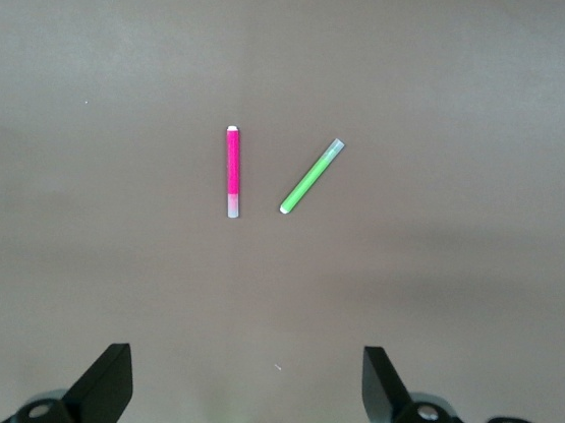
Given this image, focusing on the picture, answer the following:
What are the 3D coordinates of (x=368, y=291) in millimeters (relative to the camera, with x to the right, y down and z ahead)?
(134, 125, 618)

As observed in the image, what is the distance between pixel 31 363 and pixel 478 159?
0.793m

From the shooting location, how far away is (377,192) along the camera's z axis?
583mm

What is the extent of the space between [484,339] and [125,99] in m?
0.664

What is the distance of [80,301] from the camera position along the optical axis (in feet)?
2.073

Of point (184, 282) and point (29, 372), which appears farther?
point (29, 372)

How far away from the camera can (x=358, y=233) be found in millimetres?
597

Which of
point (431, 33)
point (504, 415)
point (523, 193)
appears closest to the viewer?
point (431, 33)

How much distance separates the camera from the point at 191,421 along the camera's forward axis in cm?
67.9

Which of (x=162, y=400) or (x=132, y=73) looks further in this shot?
(x=162, y=400)

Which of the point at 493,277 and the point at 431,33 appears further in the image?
the point at 493,277

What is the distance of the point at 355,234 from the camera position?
1.959 feet

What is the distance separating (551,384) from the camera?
647 millimetres

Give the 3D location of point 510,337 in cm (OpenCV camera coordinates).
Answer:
(36.5, 20.2, 63.0)

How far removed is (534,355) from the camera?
636 millimetres

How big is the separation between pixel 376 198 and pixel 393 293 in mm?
155

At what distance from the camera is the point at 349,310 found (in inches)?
24.62

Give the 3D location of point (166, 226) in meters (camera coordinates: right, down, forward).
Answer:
(-0.178, 0.023, 0.601)

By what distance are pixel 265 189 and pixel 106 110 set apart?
0.257 metres

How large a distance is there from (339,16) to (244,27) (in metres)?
0.129

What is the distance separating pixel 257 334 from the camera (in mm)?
638

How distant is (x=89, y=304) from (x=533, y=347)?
2.371 feet

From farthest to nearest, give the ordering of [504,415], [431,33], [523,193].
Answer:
[504,415]
[523,193]
[431,33]
